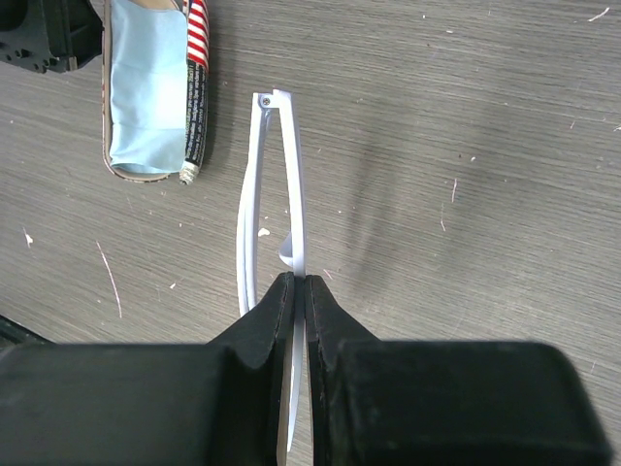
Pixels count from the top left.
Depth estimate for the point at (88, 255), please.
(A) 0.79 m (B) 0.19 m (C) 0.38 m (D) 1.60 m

C

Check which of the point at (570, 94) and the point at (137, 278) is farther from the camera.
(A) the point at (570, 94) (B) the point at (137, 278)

B

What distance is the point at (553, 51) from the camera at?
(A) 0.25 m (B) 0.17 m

A

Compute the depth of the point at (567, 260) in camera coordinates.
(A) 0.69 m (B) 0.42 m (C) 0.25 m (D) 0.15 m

C

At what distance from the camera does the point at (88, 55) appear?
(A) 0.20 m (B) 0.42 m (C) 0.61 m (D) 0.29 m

D

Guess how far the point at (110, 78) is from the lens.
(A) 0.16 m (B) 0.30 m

B

